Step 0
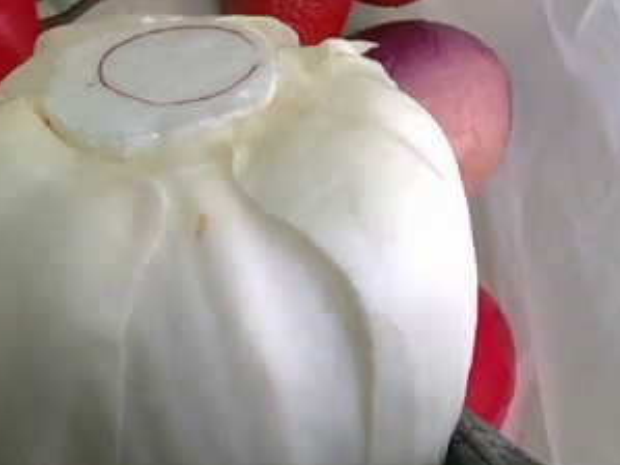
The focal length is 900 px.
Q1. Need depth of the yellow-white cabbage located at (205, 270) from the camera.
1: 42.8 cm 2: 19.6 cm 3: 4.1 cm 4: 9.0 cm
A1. 4

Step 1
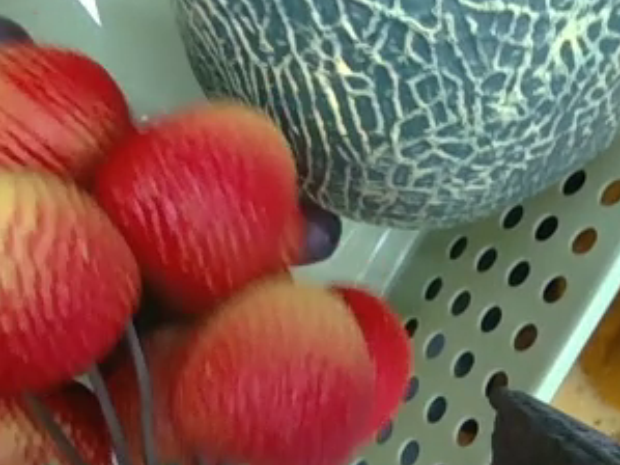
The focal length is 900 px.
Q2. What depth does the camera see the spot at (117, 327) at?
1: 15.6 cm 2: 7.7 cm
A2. 1

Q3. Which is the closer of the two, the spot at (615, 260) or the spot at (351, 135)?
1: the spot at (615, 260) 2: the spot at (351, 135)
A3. 2

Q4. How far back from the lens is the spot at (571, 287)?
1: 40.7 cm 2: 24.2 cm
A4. 2

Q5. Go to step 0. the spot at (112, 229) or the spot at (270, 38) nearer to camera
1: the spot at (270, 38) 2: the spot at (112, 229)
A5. 2

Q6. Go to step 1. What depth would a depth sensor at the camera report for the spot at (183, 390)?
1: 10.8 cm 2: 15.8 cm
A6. 2

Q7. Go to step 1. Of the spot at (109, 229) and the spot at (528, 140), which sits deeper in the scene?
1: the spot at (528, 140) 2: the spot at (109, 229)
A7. 1

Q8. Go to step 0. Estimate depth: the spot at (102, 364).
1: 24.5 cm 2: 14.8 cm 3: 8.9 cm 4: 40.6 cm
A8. 3

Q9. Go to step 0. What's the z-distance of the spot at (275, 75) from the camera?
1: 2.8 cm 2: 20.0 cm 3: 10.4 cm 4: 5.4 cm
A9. 3

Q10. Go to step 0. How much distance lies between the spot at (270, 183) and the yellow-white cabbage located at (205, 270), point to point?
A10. 1.2 cm

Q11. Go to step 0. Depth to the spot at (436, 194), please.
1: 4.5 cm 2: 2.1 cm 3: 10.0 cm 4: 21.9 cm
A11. 3

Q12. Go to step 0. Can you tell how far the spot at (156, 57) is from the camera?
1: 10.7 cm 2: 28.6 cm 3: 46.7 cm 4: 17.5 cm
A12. 1

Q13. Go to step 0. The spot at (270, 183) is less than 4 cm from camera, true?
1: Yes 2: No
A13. 2

